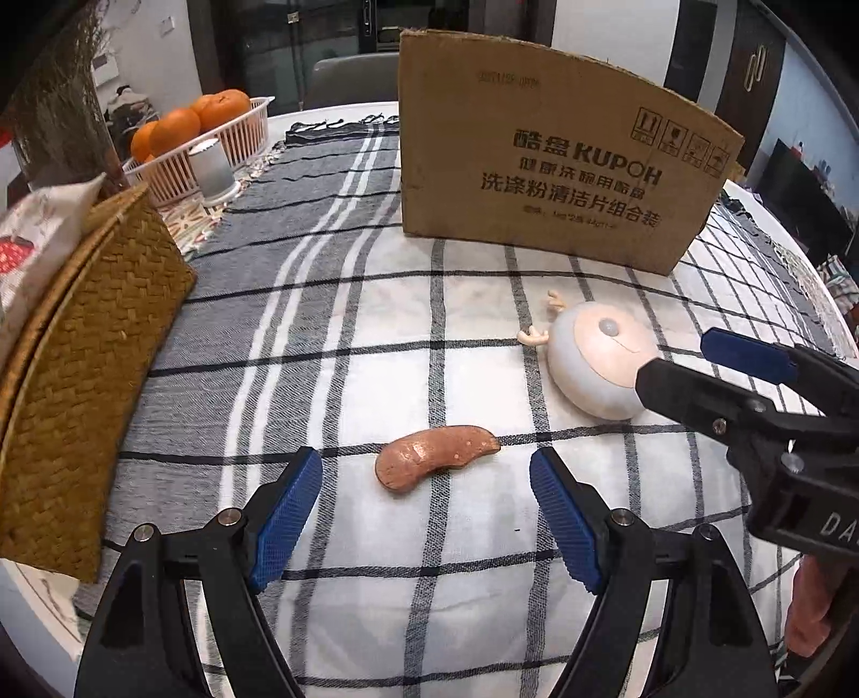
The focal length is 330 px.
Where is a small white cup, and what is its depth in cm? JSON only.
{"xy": [212, 167], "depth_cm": 24.9}
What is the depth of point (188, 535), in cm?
6.4
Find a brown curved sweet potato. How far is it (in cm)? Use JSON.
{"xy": [432, 463], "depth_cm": 13.8}
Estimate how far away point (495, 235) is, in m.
0.222
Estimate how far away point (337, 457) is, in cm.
14.6
